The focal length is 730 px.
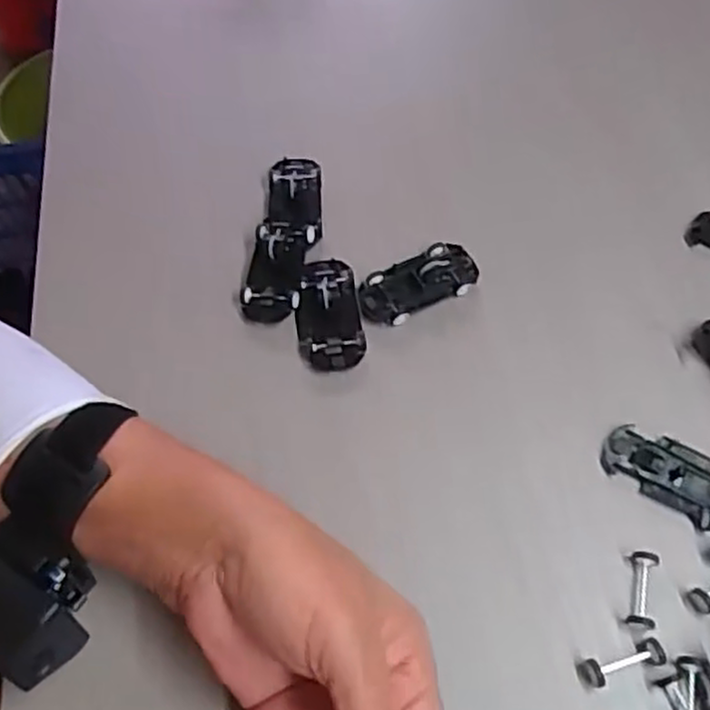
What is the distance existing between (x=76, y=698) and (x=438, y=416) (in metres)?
0.20

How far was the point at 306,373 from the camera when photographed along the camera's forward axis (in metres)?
0.37

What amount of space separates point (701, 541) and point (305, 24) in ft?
1.43

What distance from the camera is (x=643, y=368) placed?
37.1 cm

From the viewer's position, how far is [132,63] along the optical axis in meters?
0.63

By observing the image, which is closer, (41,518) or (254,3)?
(41,518)

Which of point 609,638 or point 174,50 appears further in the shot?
point 174,50

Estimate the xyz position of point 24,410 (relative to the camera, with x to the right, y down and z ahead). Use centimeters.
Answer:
(-13.6, 2.2, 29.7)

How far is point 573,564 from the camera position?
0.33 metres

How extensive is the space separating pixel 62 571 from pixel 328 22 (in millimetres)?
430

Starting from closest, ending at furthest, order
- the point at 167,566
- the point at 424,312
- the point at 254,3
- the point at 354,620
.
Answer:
the point at 354,620
the point at 167,566
the point at 424,312
the point at 254,3

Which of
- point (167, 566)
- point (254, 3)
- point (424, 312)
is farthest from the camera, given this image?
point (254, 3)

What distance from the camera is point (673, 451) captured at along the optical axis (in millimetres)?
345

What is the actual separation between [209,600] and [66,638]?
0.209 ft

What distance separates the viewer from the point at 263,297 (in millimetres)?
380

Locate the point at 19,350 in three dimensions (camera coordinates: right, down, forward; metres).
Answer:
(-0.152, -0.003, 0.326)

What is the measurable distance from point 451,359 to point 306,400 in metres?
0.08

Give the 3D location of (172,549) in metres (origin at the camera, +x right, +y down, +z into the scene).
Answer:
(-0.068, 0.071, 0.274)

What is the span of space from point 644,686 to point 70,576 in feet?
0.77

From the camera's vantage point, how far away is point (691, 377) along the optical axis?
36.7cm

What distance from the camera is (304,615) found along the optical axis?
0.799 feet

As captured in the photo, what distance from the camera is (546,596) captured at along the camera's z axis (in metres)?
0.32
